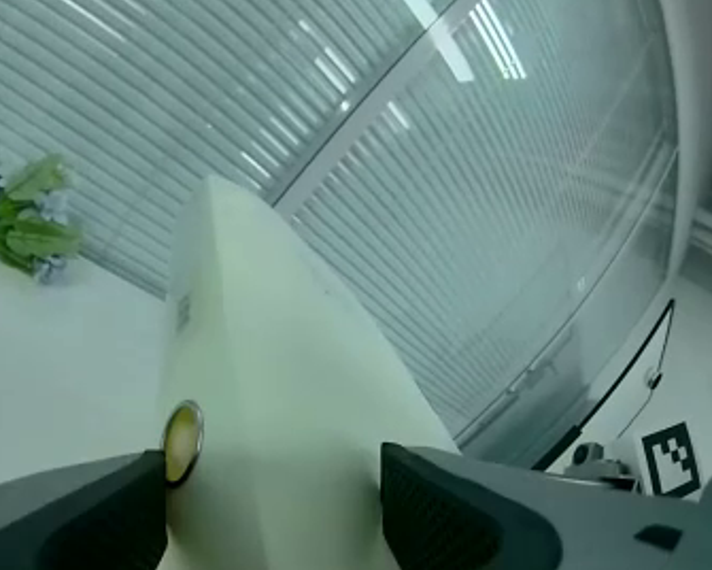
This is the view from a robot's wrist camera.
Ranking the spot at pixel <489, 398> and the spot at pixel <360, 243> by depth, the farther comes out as the spot at pixel <489, 398>.
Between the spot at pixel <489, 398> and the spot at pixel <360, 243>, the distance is 0.865 m.
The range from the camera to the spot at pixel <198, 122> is 0.359 m.
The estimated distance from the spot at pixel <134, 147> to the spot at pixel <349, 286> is 0.426 m.
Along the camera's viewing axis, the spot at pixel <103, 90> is 0.276 m out.
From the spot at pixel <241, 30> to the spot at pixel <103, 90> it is 0.193 m.
